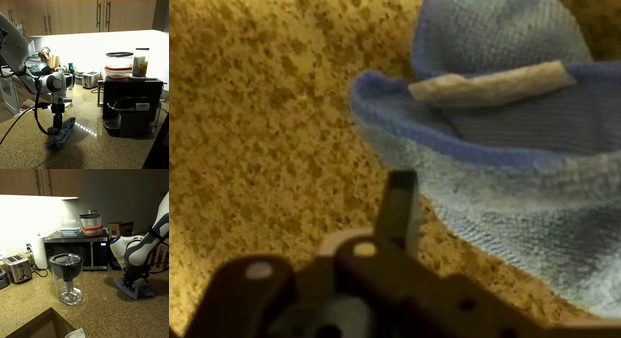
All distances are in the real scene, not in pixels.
How far is pixel (477, 24) to pixel (359, 319)? Answer: 11.0 cm
Tell me how far it is between pixel (411, 53) and pixel (459, 278). Answer: 12.0 cm
Which is nearer in depth, pixel (203, 135) or pixel (317, 130)? Answer: pixel (317, 130)
Of pixel (359, 319) and pixel (235, 253), which has the smaller depth? Answer: pixel (359, 319)
Give me the range from the camera to pixel (411, 53). Answer: 20.5 cm
Pixel (477, 24) or pixel (459, 278), which one's closer? Answer: pixel (459, 278)
